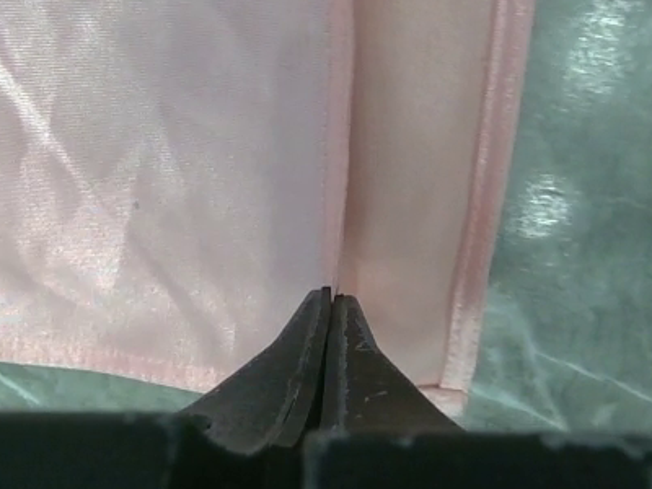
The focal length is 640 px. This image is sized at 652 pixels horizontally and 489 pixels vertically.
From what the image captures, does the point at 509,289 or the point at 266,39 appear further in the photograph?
the point at 509,289

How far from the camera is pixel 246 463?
42mm

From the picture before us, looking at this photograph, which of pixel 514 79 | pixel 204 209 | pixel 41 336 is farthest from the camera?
pixel 41 336

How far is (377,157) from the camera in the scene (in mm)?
152

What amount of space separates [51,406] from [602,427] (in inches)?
6.71

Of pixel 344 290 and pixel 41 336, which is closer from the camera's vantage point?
pixel 344 290

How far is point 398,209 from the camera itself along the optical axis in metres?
0.158

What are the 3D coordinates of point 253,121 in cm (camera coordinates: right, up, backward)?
(-1.7, 2.9, -15.1)

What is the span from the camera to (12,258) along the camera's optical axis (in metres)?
0.179

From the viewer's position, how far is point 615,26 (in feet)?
0.429

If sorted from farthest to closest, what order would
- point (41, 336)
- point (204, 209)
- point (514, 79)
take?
point (41, 336) > point (204, 209) > point (514, 79)

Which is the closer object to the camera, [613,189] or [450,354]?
[613,189]

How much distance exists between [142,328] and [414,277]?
3.13 inches

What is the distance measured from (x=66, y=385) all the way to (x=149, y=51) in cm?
11.1

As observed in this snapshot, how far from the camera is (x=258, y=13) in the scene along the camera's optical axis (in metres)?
0.138

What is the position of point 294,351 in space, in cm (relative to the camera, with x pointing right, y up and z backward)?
(-0.5, -1.8, -10.7)

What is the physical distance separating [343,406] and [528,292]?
9.7 centimetres

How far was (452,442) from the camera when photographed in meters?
0.033

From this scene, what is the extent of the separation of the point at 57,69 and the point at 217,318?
7.6cm

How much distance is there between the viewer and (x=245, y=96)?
5.83 inches

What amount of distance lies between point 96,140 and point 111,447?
0.137 metres

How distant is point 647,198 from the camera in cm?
14.9

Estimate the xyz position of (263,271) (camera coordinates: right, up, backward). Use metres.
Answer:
(-0.016, -0.007, -0.172)
